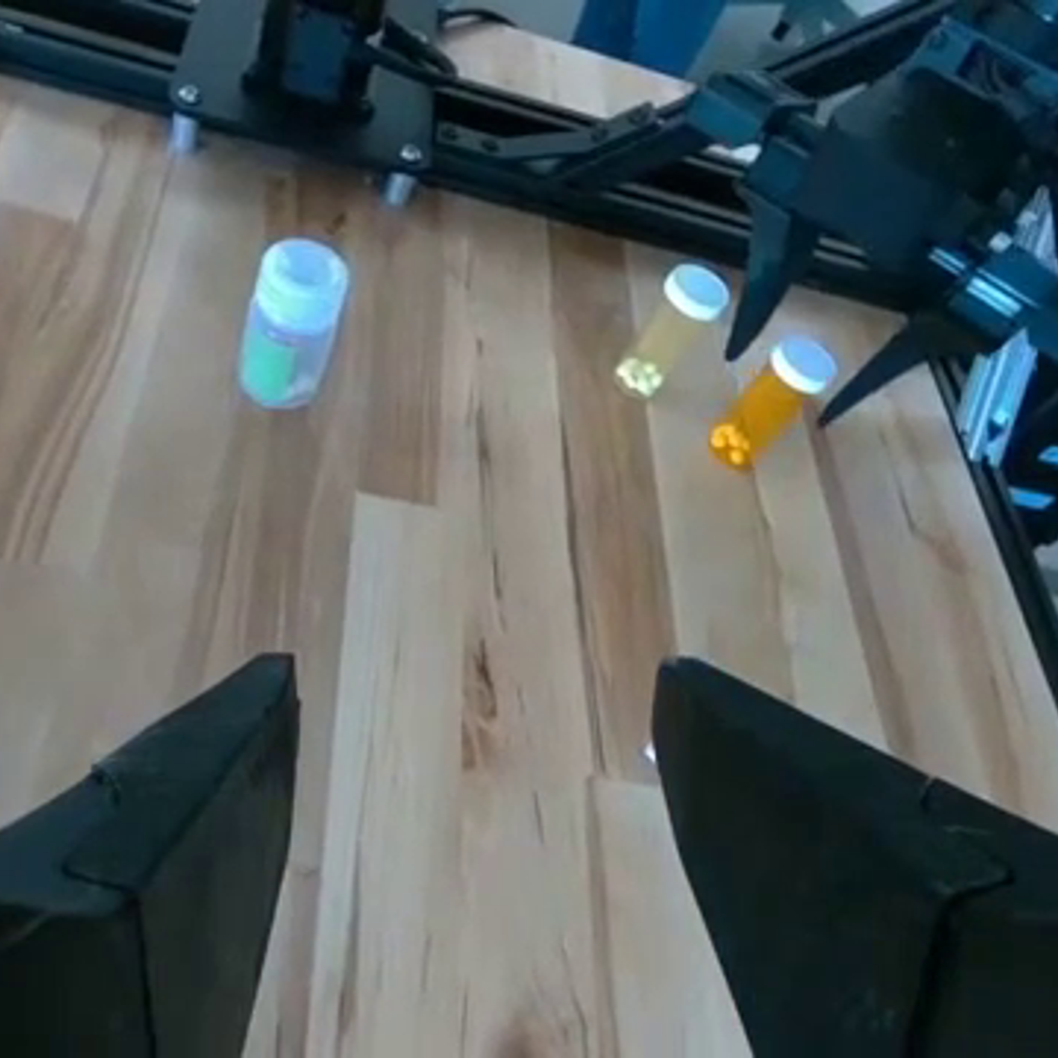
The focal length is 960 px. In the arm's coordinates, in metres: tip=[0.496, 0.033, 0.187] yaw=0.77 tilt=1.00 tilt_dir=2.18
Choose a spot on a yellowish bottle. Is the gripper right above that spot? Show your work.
Yellowish bottle: pixel (797, 377)
Where the gripper would land: (271, 1010)
Offset right in the picture ~ 0.194 m
Offset up in the picture ~ 0.241 m
Picture right, in the arm's axes = (cos(yaw), sin(yaw)) = (cos(0.77), sin(0.77)) = (0.718, 0.696)
Picture up, in the arm's axes = (-sin(yaw), cos(yaw)) = (-0.696, 0.718)
Move = offset right * picture right + offset up * picture up = 0.194 * (0.718, 0.696) + 0.241 * (-0.696, 0.718) = (-0.028, 0.308) m
New position = tip + move = (0.496, 0.033) + (-0.028, 0.308) = (0.468, 0.341) m
Distance to move = sqrt((-0.028)**2 + 0.308**2) = 0.309 m
Lined up (within 0.02 m)? 0.309 >= 0.02, so no
